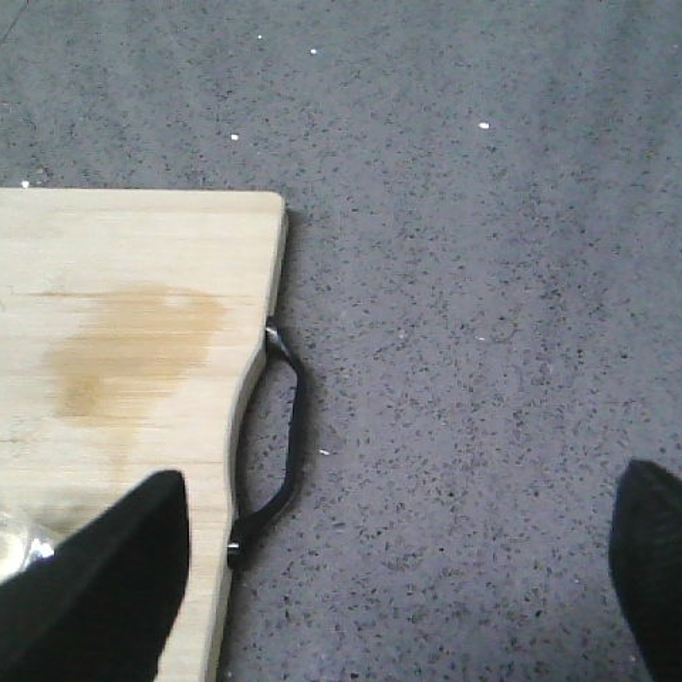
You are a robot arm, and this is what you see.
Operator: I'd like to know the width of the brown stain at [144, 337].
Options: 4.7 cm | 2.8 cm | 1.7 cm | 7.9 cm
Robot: 7.9 cm
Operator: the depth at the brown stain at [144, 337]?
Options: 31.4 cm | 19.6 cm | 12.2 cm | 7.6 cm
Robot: 31.4 cm
